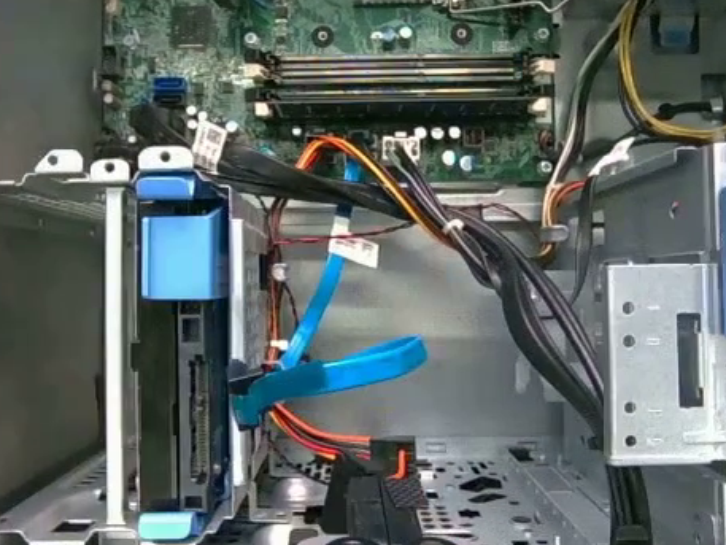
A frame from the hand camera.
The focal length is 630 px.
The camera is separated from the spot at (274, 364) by 263 mm.
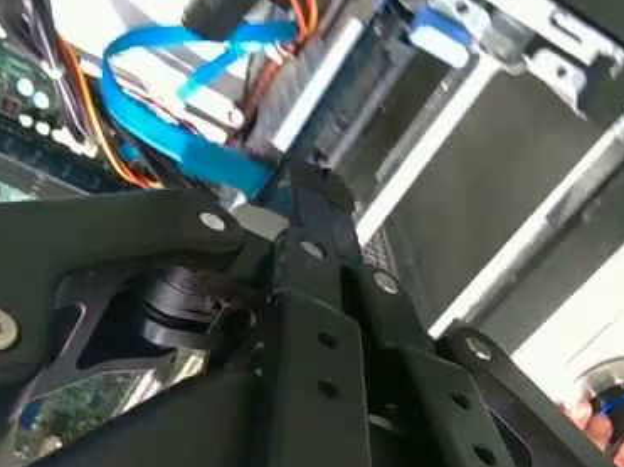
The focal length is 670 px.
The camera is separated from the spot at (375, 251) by 324 mm.
